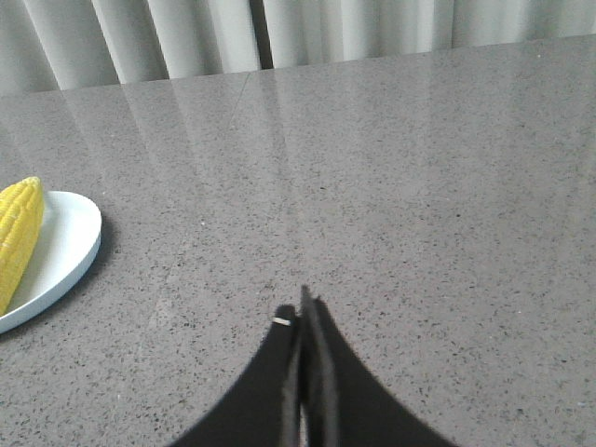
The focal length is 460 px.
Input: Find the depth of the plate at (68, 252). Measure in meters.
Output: Around 0.400 m.
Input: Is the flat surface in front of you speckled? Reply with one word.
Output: Yes
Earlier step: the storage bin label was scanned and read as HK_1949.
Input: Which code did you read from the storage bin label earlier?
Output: The storage bin label read HK_1949.
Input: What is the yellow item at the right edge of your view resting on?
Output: The yellow item is at the left edge of my view, not the right, and it rests on a pale round plate.
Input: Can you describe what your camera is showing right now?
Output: I see a mostly empty speckled grey surface with a yellow corn-like object on a pale plate at the left edge, pale vertical panels at the back, and a blurry dark gripper part at the bottom.
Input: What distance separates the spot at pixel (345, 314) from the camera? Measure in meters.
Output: Around 0.312 m.
